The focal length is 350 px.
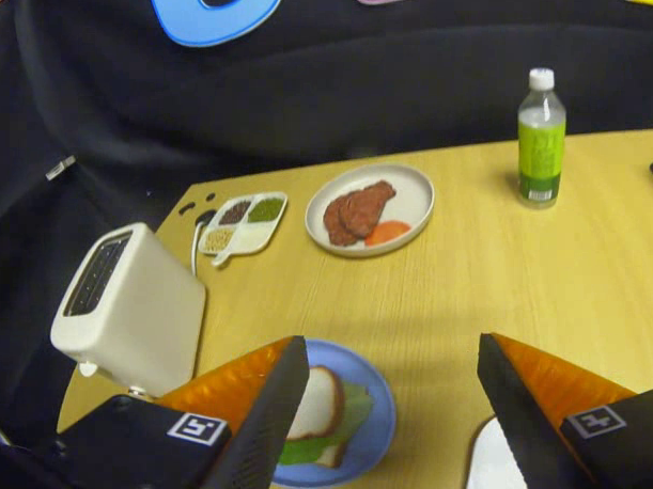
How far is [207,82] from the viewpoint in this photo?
0.639 meters

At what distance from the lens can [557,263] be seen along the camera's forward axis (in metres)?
0.350

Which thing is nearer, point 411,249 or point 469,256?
point 469,256

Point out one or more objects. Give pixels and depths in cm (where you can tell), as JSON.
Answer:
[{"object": "white tray", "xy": [492, 473]}, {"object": "white toaster", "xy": [129, 306], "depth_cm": 34.2}, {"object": "wooden table", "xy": [621, 286], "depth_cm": 28.8}, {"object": "orange slice", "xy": [388, 233], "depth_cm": 47.0}, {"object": "green-labelled bottle", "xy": [541, 139], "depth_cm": 31.9}, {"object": "leafy greens", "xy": [348, 425], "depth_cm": 29.3}]

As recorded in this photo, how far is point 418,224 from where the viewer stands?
17.57 inches

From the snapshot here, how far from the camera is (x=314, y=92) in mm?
612

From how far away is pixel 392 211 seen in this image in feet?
1.684

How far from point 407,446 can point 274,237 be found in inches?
16.06

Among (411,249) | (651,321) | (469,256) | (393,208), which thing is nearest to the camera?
(651,321)

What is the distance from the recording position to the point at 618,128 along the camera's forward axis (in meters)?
0.494

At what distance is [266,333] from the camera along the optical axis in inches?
16.93

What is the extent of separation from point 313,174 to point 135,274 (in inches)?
16.75

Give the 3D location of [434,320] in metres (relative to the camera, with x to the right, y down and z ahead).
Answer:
(0.114, 0.098, 0.363)

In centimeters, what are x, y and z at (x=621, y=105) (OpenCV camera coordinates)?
(57.1, -30.5, 45.2)

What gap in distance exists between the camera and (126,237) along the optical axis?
0.418 m

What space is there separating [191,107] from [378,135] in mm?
431

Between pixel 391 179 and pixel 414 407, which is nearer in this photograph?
pixel 414 407

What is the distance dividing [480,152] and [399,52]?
25.2 cm
